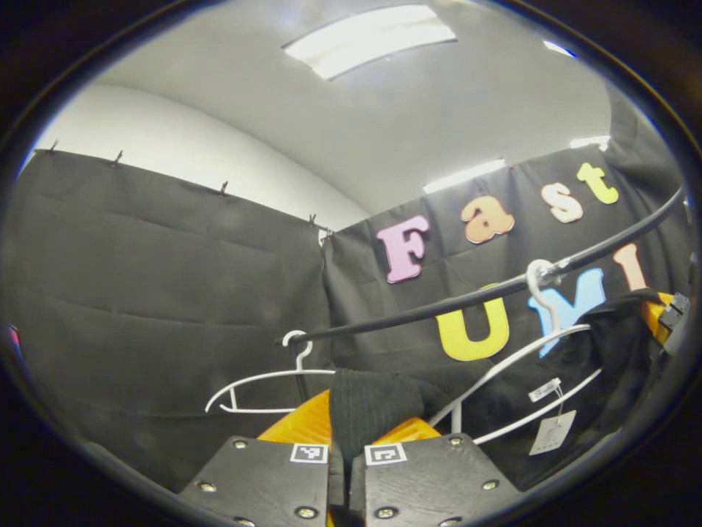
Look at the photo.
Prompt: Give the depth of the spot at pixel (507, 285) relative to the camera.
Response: 0.23 meters.

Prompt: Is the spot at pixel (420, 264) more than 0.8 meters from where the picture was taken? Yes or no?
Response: Yes.

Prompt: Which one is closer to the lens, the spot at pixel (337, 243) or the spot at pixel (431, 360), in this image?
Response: The spot at pixel (431, 360).

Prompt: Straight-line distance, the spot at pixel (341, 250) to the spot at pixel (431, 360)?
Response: 0.84 meters.

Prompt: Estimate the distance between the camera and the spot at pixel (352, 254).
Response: 1.31 meters.

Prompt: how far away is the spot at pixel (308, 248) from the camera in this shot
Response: 1.37 meters.

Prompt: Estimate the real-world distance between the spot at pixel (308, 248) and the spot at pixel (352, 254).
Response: 0.27 meters.

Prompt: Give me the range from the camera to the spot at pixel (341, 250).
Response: 1.37 meters.

